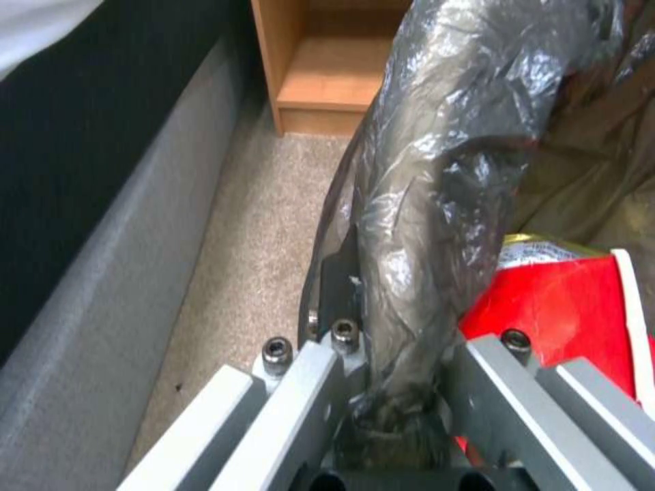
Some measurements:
Prompt: depth from camera for point [204, 239]
Response: 602 millimetres

Prompt: is point [237, 296] closer than 300 millimetres to the camera
True or false?
Response: false

Prompt: Please tell me the depth of point [303, 109] as seen from the camera.
Response: 688 millimetres

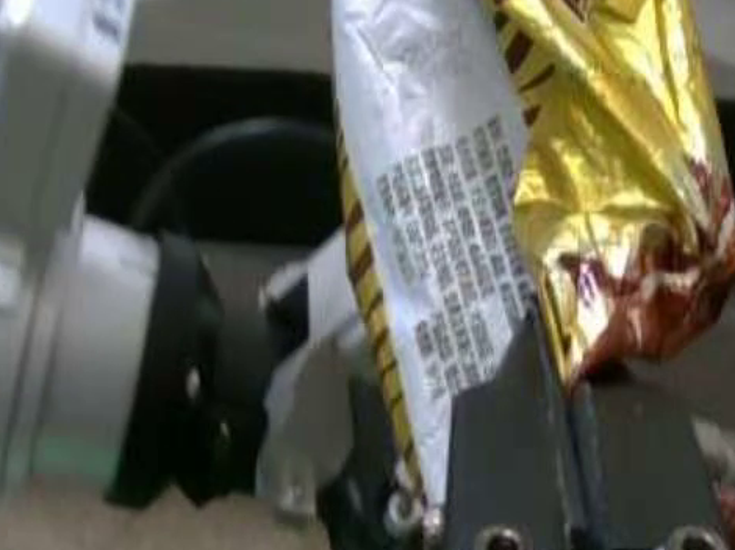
Prompt: depth from camera for the gold snack wrapper at [560, 121]
Response: 129 millimetres

Prompt: is point [473, 225] closer than 60 millimetres to the camera
True or false?
Response: false

Prompt: Please tell me the depth of point [474, 308] as seen from the camera.
Response: 133 millimetres

